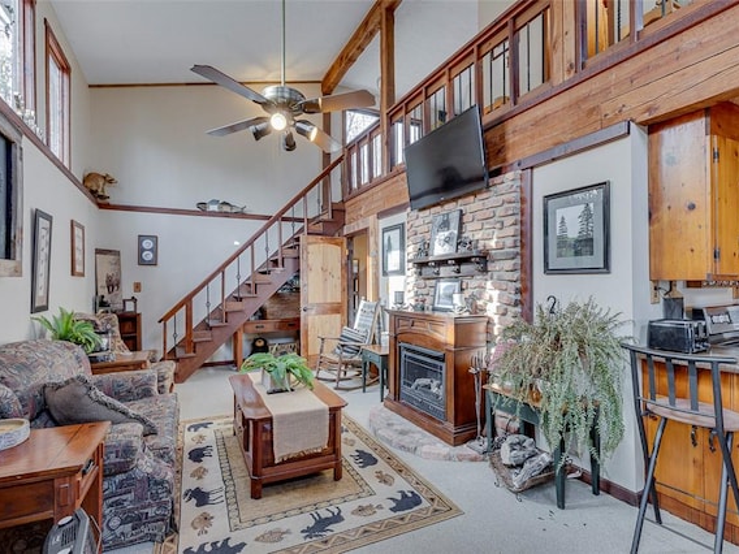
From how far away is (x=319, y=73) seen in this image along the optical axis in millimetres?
7418

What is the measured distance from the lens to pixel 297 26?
18.8ft

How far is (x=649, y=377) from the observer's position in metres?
2.04

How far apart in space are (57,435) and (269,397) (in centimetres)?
132

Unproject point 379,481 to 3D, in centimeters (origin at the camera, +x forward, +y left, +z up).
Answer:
(273, -7, -139)

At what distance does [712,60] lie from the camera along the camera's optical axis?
2.08m

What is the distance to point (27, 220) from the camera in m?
3.21

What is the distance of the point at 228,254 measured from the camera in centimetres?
686

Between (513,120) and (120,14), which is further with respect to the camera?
(120,14)

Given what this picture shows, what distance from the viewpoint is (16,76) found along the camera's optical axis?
3.27 meters

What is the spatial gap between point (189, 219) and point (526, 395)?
595cm

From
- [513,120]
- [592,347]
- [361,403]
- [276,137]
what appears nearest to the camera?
[592,347]

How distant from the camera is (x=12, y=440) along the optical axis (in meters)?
1.62

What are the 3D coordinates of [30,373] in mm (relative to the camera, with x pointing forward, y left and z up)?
(2348, 1974, -564)

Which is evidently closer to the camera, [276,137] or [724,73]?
[724,73]

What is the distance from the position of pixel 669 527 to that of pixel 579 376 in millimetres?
933

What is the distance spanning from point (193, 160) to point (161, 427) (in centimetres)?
529

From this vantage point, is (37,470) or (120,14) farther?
(120,14)

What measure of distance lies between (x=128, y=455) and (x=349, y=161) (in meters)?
5.48

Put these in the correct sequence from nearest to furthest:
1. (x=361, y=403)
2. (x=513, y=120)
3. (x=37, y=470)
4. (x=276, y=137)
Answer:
(x=37, y=470) < (x=513, y=120) < (x=361, y=403) < (x=276, y=137)

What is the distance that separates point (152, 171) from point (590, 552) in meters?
7.12

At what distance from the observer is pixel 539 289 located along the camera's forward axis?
3105 mm

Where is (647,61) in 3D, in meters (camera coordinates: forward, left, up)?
(2.37, -1.64, 1.27)
